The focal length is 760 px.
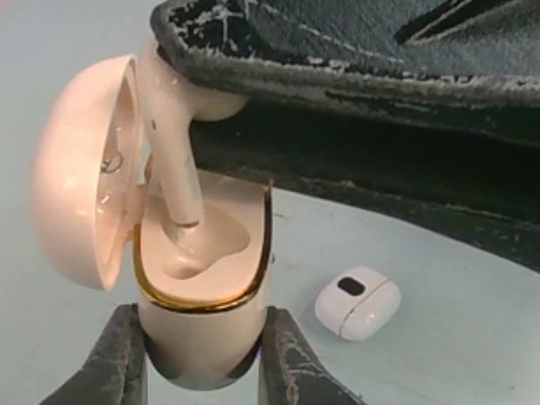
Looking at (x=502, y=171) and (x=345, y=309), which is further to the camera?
(x=345, y=309)

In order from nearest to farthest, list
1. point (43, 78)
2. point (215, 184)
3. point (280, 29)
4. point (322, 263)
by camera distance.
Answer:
point (280, 29)
point (215, 184)
point (322, 263)
point (43, 78)

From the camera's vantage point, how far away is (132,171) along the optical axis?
4.95 inches

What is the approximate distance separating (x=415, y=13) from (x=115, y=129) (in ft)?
0.163

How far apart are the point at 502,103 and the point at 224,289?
49 mm

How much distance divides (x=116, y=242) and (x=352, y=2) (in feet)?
0.168

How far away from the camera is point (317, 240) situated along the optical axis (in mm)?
564

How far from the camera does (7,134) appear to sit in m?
0.681

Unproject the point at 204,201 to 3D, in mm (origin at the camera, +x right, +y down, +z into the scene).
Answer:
(-11, 0, 128)

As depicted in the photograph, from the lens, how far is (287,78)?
0.352ft

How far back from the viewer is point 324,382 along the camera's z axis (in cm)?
10.1

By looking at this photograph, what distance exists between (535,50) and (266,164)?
4.3cm

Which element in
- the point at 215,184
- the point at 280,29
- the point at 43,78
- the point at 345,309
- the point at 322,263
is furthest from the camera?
the point at 43,78

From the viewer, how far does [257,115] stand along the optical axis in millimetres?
123

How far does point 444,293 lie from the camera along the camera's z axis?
20.50 inches

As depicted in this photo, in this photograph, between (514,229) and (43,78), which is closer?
(514,229)

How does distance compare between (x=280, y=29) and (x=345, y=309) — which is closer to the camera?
(x=280, y=29)

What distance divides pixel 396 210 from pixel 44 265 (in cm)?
47.3

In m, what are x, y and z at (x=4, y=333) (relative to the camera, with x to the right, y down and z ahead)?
(-0.184, 0.091, 0.510)

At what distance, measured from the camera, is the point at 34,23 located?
32.68 inches

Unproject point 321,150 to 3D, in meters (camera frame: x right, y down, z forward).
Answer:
(0.008, -0.008, 0.123)

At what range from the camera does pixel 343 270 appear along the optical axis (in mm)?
541
